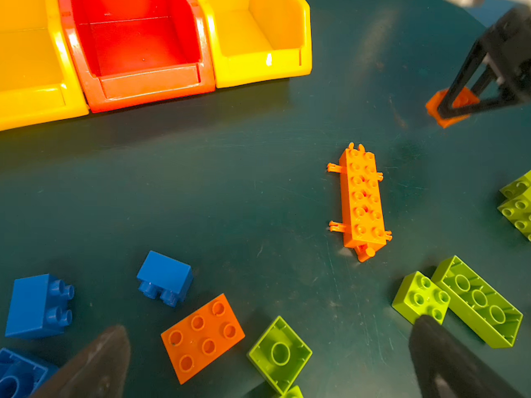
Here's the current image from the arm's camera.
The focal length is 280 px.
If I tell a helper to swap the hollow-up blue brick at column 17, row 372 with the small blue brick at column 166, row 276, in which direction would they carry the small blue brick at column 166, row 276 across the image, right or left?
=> left
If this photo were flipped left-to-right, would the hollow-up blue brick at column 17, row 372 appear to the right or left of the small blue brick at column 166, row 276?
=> right
